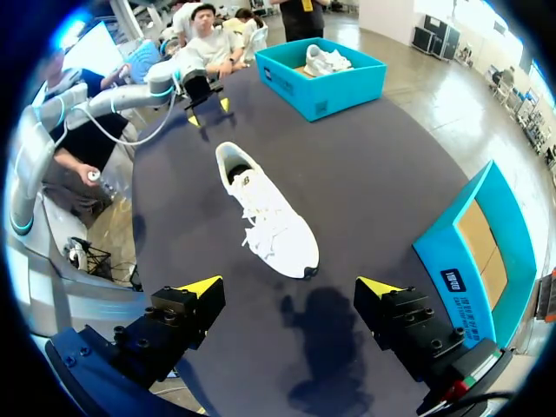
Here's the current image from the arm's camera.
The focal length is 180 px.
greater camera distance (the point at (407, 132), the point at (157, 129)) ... point at (157, 129)
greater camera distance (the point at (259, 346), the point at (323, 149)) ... point at (323, 149)
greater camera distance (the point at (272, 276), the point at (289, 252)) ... point at (272, 276)
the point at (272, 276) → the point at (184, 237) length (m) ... 0.238
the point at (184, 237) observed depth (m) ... 0.391
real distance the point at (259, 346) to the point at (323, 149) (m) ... 0.466
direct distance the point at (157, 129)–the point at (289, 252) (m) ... 0.816
